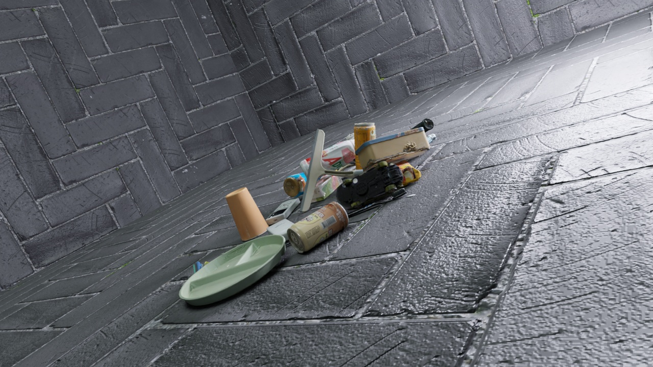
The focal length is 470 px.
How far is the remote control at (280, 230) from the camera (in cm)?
109.0
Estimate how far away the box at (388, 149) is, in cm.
114.9
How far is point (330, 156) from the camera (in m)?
1.281
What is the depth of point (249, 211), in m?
1.164
